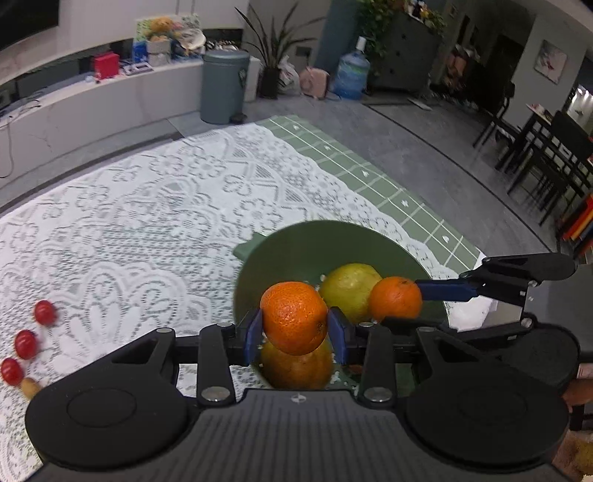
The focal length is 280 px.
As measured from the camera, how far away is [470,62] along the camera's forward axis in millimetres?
3349

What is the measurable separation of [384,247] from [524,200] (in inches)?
99.10

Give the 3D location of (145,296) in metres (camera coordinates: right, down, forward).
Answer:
(-0.167, 0.053, 0.268)

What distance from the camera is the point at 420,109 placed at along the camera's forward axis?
2588 millimetres

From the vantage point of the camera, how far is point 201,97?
130.8 centimetres

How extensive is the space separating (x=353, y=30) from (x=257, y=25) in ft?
3.497

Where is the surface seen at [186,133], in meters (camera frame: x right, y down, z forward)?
(-0.577, -0.596, 1.272)

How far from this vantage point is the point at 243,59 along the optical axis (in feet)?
3.744

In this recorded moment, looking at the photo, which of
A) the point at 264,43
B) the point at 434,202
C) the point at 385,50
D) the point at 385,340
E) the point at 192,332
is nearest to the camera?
the point at 385,340

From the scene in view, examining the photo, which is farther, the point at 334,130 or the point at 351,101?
the point at 351,101

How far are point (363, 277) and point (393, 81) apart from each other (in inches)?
115.72

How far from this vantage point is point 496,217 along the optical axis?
1431mm

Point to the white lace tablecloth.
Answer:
[148, 223]

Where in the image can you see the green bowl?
(315, 241)

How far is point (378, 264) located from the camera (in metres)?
0.296

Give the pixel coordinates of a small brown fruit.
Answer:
[30,388]

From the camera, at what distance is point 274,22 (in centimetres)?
141.2

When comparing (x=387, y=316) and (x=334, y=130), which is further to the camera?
(x=334, y=130)

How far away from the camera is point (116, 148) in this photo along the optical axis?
3.587 feet

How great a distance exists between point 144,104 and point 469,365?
1.614 metres
